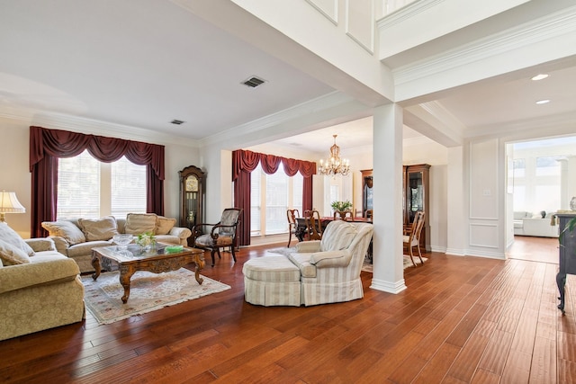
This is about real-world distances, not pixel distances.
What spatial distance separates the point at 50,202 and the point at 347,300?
16.5 feet

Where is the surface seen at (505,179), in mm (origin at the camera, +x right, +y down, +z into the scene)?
(4264, -247, 5453)

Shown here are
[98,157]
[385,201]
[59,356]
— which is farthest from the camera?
[98,157]

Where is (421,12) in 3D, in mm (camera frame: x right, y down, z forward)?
(1258, -1694, 2615)

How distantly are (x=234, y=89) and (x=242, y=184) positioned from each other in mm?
3208

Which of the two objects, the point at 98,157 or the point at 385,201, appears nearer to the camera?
the point at 385,201

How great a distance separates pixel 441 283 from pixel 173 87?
4.43m

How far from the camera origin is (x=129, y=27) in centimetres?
241

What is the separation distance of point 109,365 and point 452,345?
2.47 m

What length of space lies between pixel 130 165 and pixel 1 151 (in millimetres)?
1858

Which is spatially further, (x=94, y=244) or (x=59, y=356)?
(x=94, y=244)

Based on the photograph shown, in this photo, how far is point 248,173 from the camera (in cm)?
686

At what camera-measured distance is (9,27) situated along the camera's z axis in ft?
7.88

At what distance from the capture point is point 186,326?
2443 mm

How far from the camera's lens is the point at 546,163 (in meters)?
9.29

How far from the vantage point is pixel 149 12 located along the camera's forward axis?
2207mm

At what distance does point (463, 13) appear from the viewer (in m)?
2.39

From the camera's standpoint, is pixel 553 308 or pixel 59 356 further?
pixel 553 308

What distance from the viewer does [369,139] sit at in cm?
671

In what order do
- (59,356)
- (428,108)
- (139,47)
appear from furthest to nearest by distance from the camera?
(428,108) → (139,47) → (59,356)

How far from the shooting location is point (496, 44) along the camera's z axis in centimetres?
256

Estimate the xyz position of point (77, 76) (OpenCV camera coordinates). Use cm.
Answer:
(-253, -139, 334)

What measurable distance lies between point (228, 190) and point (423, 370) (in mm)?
5156
